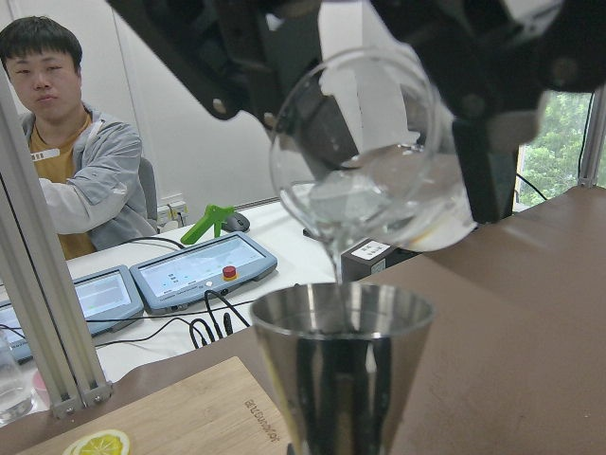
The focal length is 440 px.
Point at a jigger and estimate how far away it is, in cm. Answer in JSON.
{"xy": [341, 371], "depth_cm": 9.6}
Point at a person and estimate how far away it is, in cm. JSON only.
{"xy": [71, 181], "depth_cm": 112.4}
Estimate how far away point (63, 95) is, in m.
1.097
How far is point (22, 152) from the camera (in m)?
0.431
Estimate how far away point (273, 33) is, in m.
0.125
